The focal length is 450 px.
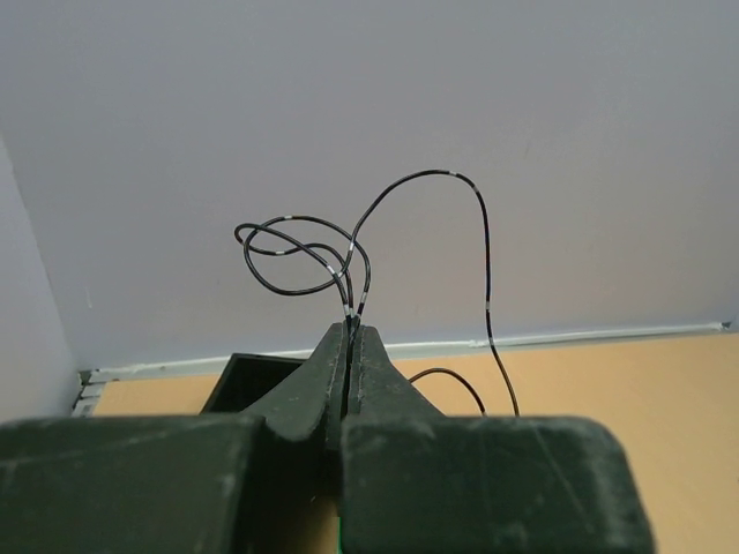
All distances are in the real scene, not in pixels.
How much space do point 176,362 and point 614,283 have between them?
74.1cm

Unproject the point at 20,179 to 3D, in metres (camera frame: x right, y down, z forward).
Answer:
(-0.413, -0.122, 0.523)

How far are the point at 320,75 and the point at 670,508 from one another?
640 mm

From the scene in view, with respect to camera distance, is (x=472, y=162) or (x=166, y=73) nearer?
(x=166, y=73)

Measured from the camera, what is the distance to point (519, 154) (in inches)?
24.91

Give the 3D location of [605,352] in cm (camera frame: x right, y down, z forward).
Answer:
(39.9, 11.8, 76.9)

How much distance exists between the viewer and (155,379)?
25.26 inches

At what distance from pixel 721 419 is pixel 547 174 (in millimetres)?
428

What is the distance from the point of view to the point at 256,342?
0.702 metres

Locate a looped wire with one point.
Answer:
(486, 260)

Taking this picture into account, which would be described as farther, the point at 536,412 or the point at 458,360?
the point at 458,360

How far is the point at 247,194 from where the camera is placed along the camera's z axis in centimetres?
58.6

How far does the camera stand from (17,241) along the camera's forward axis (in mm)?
522

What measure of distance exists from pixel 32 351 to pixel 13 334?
0.047 meters

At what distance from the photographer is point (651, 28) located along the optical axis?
22.80 inches

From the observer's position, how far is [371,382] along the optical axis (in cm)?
9.3

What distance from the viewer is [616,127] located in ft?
2.100

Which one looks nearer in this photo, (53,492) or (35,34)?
(53,492)
